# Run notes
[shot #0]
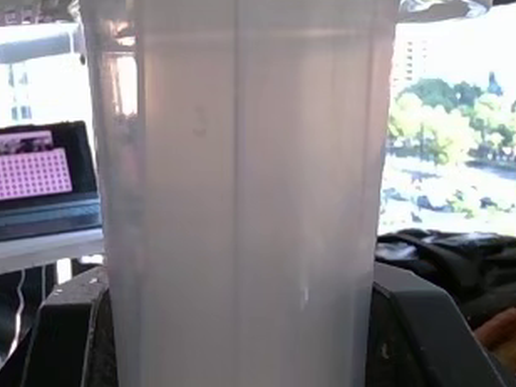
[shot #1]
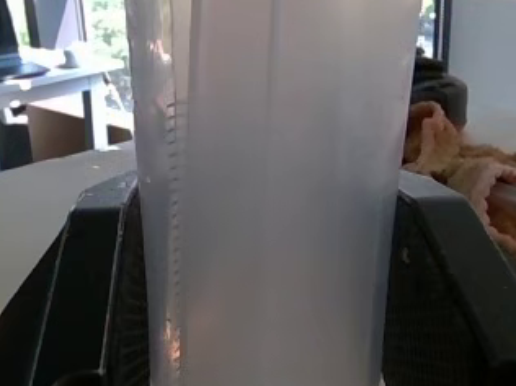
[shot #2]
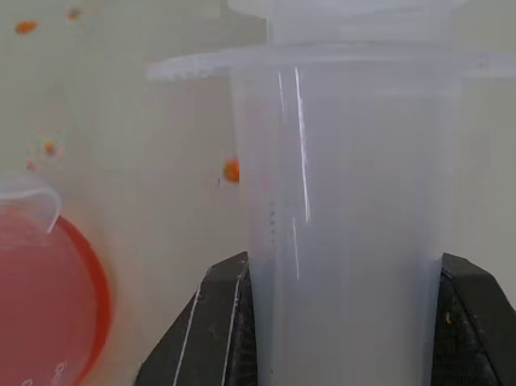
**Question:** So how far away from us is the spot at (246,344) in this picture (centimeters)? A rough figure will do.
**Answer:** 7 centimetres

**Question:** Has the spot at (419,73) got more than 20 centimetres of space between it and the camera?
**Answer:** no

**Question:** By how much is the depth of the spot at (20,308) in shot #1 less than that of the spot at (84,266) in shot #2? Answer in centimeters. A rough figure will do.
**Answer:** 8 centimetres

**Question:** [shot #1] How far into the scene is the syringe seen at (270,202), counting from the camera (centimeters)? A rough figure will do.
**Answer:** 7 centimetres

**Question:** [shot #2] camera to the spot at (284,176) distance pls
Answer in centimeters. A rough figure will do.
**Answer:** 8 centimetres

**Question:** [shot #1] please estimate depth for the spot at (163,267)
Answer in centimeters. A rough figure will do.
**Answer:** 8 centimetres

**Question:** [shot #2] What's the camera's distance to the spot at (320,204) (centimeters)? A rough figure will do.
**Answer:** 7 centimetres

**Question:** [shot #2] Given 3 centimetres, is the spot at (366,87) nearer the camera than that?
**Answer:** no

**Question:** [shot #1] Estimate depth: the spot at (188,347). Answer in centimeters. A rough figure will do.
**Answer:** 8 centimetres

